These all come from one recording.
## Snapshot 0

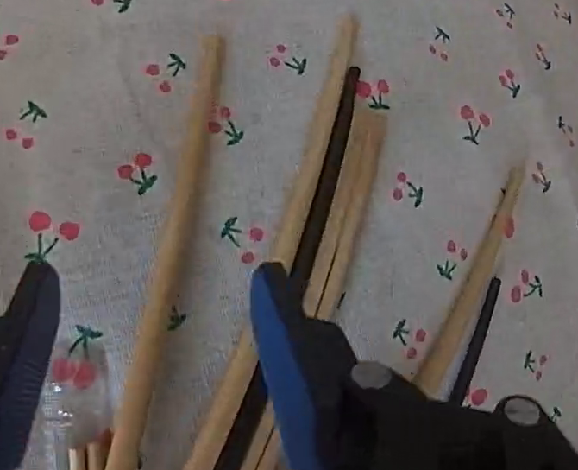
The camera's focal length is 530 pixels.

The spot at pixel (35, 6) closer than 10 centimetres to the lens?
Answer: No
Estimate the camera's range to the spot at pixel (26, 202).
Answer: 13.1 centimetres
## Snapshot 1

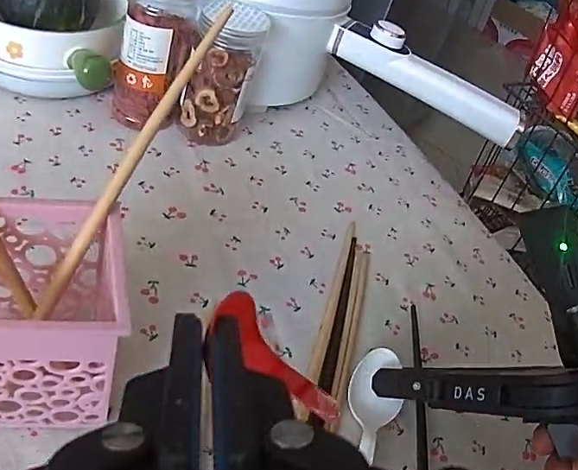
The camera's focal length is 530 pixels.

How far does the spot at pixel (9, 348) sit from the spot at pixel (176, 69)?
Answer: 30.1 centimetres
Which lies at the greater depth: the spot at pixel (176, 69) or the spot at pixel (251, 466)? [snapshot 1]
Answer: The spot at pixel (176, 69)
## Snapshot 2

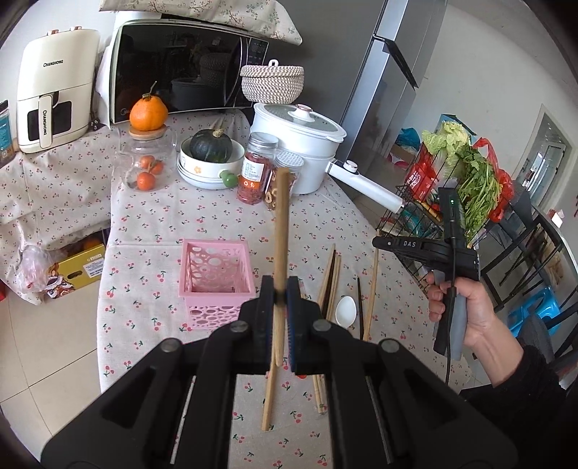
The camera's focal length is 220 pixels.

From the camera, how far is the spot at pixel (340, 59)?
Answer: 56.3 centimetres
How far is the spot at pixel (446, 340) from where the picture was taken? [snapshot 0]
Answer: 16.8 centimetres
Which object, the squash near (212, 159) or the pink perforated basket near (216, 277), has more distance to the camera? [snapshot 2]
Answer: The squash
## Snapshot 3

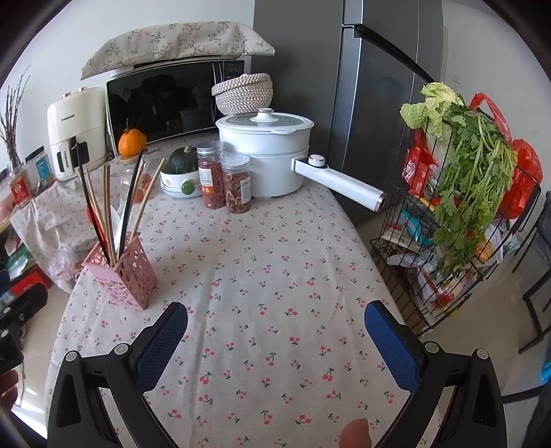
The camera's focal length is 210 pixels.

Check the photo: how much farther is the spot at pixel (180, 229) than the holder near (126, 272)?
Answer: 18.3 centimetres
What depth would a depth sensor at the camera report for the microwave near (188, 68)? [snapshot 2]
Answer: 42.1 centimetres
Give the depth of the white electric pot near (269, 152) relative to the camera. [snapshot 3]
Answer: 40.9 centimetres
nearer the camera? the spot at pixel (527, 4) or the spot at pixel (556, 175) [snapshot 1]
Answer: The spot at pixel (556, 175)
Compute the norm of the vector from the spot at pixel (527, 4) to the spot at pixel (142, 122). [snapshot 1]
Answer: 252.3 centimetres
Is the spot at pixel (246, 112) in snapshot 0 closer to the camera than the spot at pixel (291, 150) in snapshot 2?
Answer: Yes
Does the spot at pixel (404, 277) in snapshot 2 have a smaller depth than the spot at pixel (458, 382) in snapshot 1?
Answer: No
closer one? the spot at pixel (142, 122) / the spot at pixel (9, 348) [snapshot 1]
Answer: The spot at pixel (9, 348)
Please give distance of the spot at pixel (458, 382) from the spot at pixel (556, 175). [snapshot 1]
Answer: 42.5 centimetres
